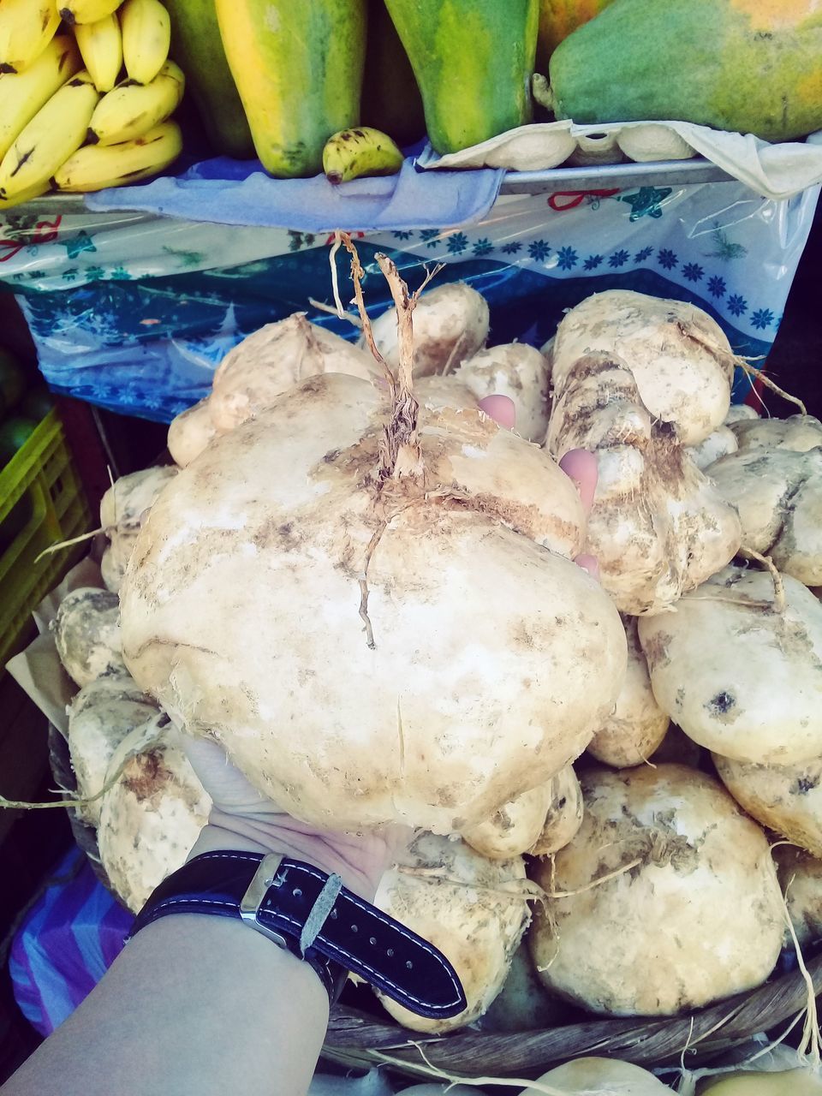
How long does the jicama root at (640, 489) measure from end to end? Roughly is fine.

~14 centimeters

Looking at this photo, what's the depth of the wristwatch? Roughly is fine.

~37 centimeters

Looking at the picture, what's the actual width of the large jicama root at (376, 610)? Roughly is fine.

~20 centimeters

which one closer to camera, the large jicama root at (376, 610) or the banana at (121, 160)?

the large jicama root

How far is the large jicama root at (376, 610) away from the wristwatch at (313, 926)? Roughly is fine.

~11 centimeters

